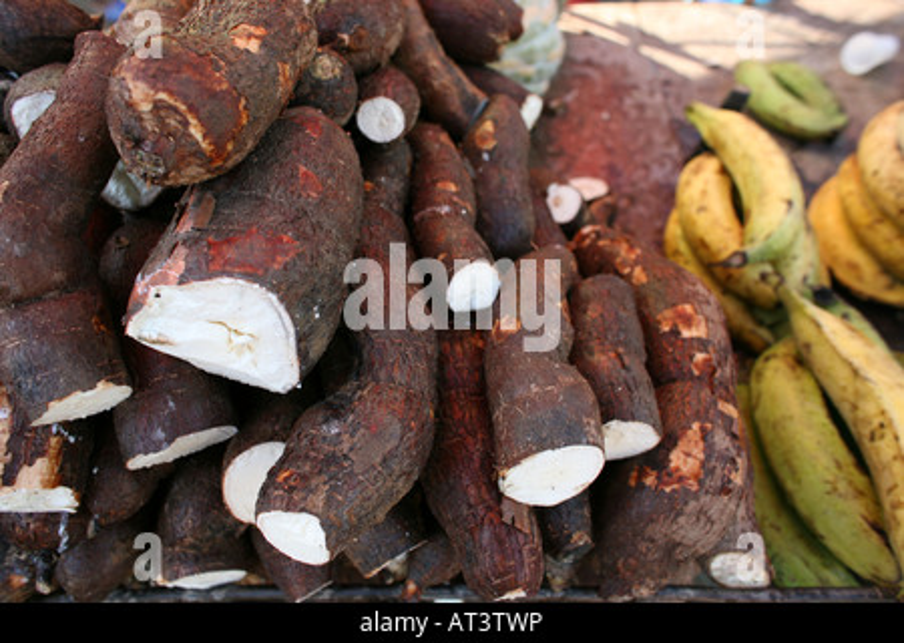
1. Compared to 0.069 m, is the green banana near 818,465 wider? True or false?
False
